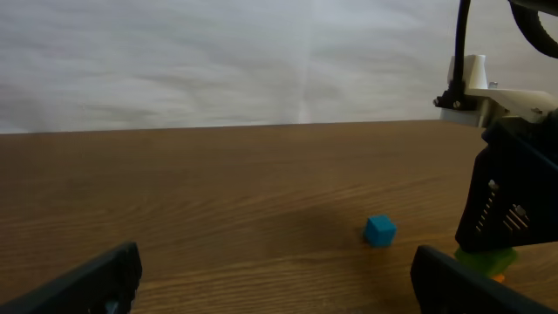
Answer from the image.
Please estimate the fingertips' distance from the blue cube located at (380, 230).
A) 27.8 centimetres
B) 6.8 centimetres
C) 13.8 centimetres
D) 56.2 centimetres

A)

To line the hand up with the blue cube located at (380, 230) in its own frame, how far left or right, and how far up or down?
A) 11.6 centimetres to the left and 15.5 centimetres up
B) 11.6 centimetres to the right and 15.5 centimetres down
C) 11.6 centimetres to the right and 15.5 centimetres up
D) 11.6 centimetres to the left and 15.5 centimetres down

B)

